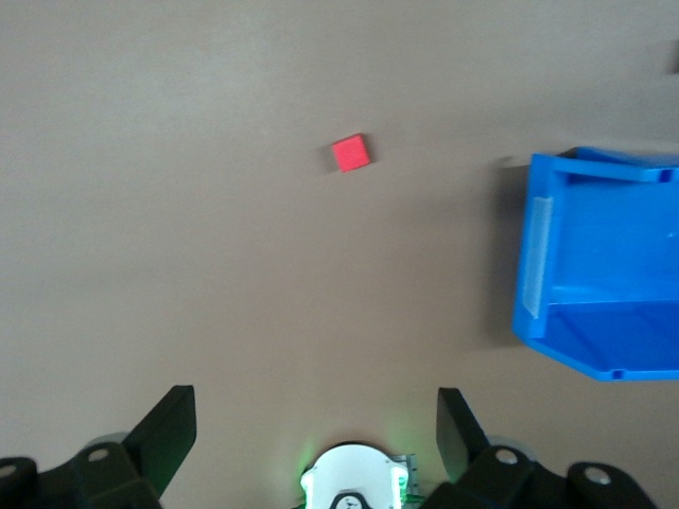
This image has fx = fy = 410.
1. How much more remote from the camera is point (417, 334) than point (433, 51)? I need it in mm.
The gap is 142 mm.
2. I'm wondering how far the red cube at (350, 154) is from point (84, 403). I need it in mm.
roughly 613 mm
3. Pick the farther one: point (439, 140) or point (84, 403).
Point (84, 403) is further.
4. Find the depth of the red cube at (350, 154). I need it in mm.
About 491 mm.
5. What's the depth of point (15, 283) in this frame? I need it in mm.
I'd say 608 mm.
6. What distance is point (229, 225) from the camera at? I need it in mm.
The depth is 561 mm.
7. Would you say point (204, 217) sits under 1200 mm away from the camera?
yes
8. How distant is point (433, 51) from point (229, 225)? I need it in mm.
It comes to 335 mm.
